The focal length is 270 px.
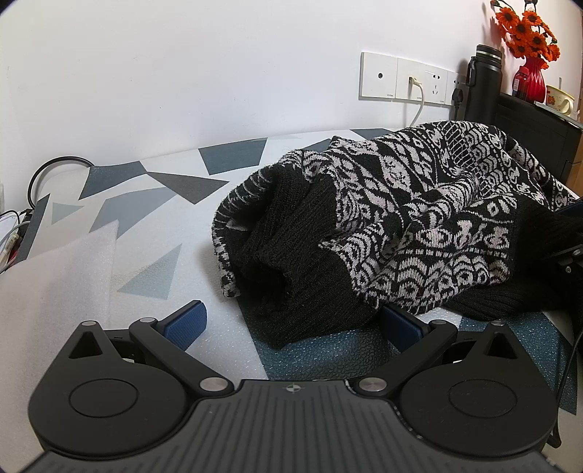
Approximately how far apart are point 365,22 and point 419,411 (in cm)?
54.4

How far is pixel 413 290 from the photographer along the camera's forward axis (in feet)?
0.461

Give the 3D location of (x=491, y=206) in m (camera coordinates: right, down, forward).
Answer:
(0.137, -0.023, 0.150)

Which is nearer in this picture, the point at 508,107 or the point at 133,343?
the point at 133,343

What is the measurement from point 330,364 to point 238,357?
0.049m

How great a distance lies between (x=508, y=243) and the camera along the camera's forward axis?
148 millimetres

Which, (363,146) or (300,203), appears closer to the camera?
(300,203)

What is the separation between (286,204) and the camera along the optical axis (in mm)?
130

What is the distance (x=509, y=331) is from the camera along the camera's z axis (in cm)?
7.0

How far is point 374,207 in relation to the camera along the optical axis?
19.4 centimetres

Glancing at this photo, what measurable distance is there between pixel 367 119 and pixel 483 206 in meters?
0.398

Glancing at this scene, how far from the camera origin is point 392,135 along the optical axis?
0.709 feet

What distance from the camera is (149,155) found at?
14.51 inches

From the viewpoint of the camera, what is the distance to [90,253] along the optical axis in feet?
0.644

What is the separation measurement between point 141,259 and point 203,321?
0.096 meters

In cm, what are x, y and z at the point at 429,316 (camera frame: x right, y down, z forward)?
(8.6, 4.9, 15.2)

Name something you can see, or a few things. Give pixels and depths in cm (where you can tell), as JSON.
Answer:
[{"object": "patterned table", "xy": [145, 203], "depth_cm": 26.0}, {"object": "bunched black-and-white sweater", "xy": [400, 226]}]

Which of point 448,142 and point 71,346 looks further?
point 448,142
